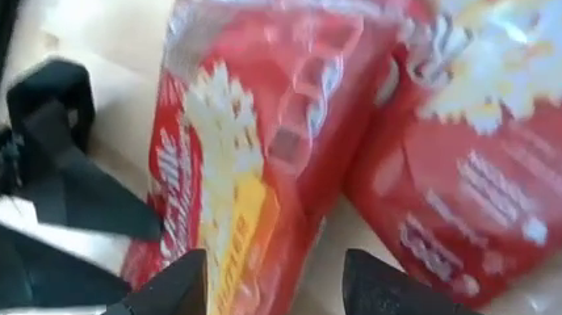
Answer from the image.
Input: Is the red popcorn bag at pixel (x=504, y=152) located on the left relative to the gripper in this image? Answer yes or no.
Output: no
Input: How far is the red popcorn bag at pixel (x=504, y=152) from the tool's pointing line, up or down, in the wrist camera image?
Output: 3.0 centimeters up
